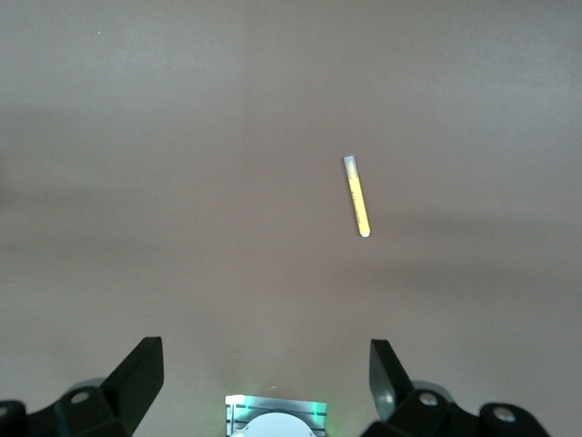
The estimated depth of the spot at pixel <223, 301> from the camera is 62 cm.
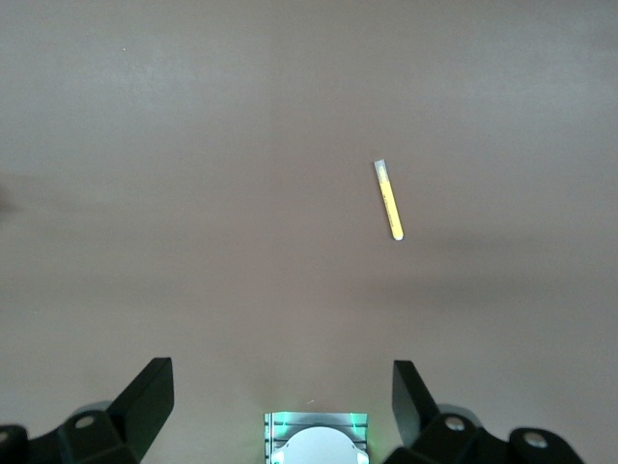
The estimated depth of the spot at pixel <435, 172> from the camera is 59 cm.
